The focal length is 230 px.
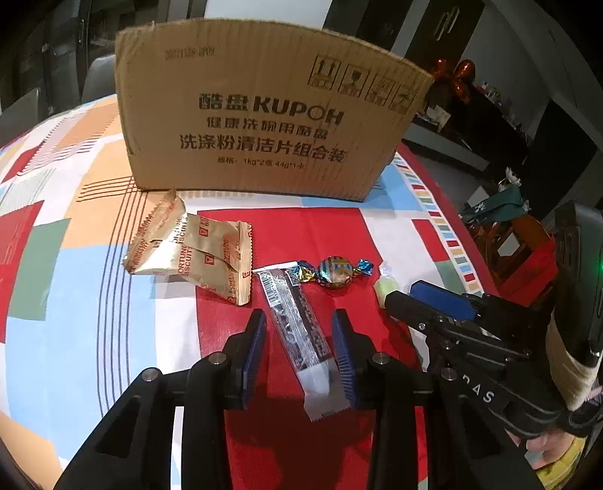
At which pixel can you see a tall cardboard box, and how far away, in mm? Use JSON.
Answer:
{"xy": [264, 113], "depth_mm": 140}

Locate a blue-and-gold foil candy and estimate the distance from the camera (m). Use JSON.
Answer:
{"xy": [336, 272], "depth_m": 0.164}

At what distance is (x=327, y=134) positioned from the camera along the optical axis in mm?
161

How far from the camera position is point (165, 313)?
0.439ft

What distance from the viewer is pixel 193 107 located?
12.4cm

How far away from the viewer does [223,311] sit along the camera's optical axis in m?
0.15

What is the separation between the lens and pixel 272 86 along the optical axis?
4.80 inches

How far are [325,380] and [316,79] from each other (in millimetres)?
193

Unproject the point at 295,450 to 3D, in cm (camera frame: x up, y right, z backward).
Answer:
(-12.0, -0.2, -10.6)

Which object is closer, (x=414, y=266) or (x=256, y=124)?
(x=256, y=124)

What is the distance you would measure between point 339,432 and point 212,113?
0.23 meters

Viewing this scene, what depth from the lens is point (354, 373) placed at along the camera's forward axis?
71 mm

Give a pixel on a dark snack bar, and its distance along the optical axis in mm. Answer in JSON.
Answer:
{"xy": [290, 313], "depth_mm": 144}

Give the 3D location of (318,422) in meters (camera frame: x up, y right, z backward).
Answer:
(-0.106, 0.012, -0.120)

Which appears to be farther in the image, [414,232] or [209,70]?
[414,232]

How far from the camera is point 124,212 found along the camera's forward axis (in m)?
0.17

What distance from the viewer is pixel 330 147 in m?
0.17

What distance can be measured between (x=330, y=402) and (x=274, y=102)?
200 mm

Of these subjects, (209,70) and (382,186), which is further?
(382,186)

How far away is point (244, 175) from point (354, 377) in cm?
17.5
